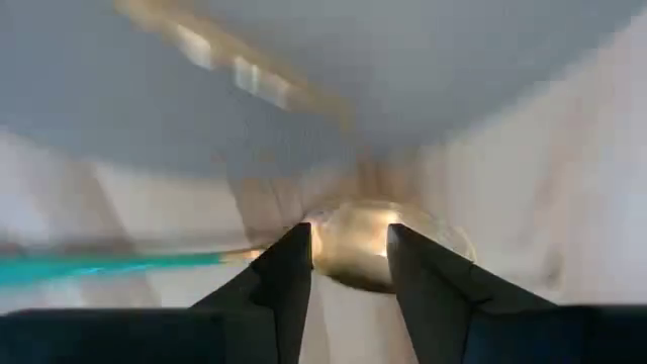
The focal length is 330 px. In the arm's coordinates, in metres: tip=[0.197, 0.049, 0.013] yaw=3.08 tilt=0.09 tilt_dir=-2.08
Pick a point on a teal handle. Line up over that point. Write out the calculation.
Teal handle: pixel (23, 269)
Spot straight below the gripper: (346, 215)
Error right in the picture: about -0.130 m
Error up in the picture: about -0.022 m
Picture right, in the arm's axes = (cos(yaw), sin(yaw)) = (cos(3.08), sin(3.08)) = (-0.998, 0.062)
Picture up, in the arm's axes = (-sin(yaw), cos(yaw)) = (-0.062, -0.998)
Move = error right * picture right + error up * picture up = -0.130 * (-0.998, 0.062) + (-0.022) * (-0.062, -0.998) = (0.131, 0.014) m
Target = tip + move = (0.197, 0.049) + (0.131, 0.014) = (0.328, 0.063) m
Distance to move = sqrt(0.131^2 + 0.014^2) = 0.132 m
Lined up already (within 0.02 m)? 0.132 >= 0.02, so no
